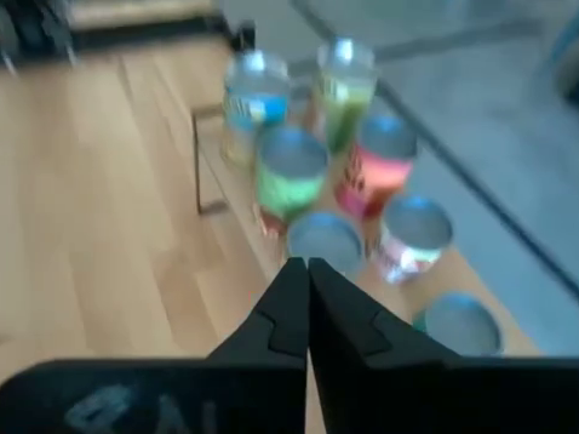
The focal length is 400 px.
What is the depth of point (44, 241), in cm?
51.7
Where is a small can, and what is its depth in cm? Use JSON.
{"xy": [457, 320], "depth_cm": 32.7}
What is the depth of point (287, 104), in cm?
37.9
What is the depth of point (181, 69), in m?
0.77
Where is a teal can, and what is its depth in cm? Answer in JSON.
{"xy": [293, 155], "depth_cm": 34.7}
